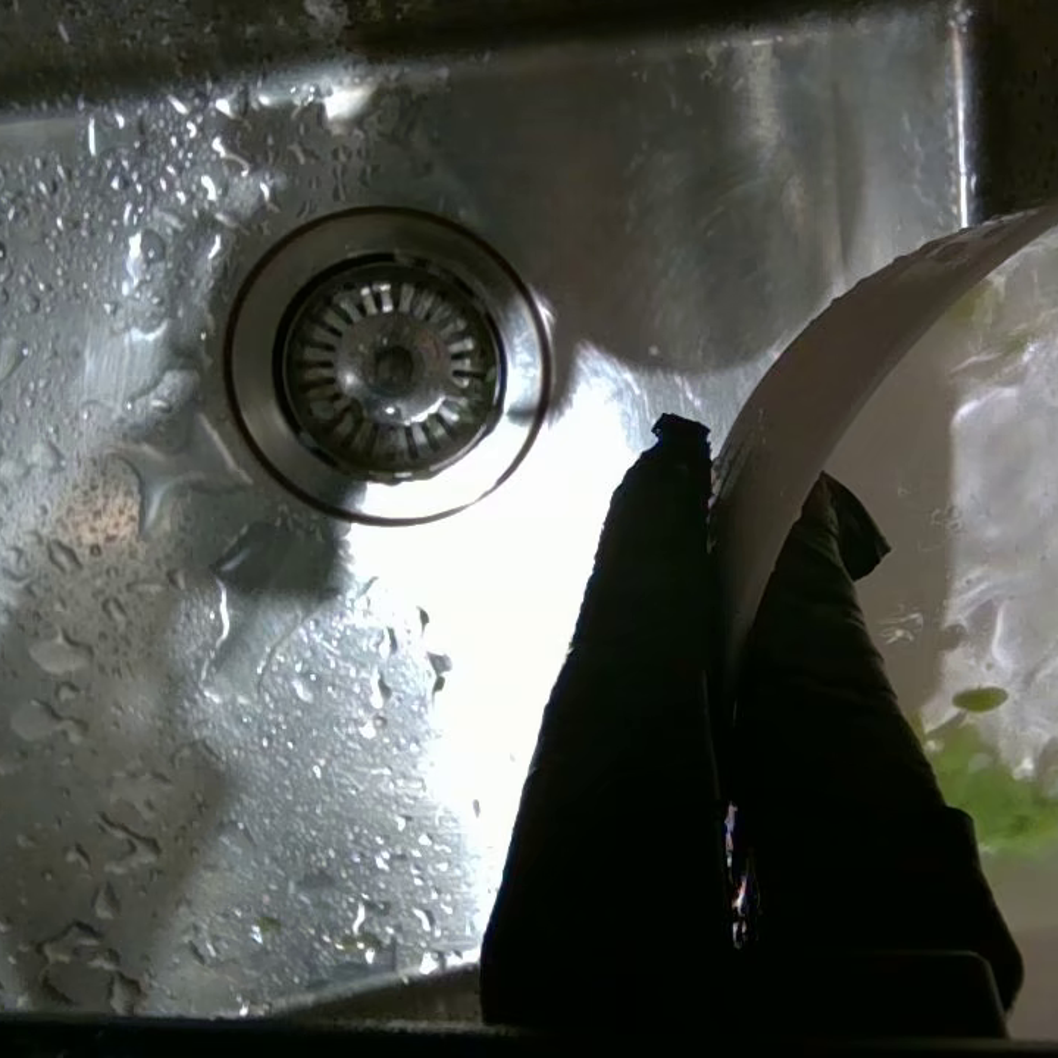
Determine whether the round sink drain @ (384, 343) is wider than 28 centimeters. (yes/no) No
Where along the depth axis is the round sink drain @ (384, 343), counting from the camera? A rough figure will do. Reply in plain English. The depth of the round sink drain @ (384, 343) is 37 centimeters.
